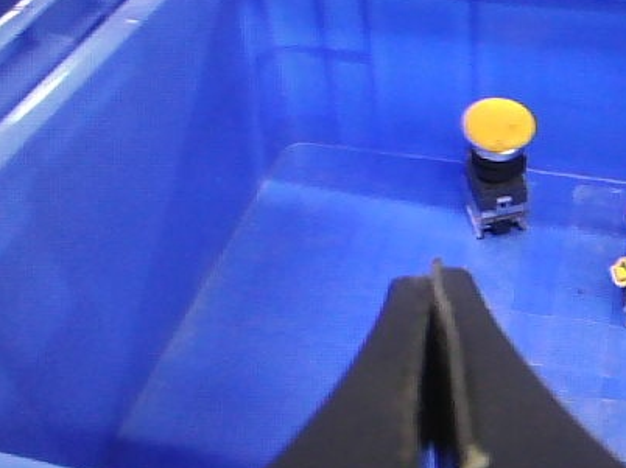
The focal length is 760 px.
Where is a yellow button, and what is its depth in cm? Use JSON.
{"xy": [500, 125], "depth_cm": 40.9}
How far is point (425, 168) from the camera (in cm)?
49.7
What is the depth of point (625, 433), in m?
0.36
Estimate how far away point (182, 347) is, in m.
0.40
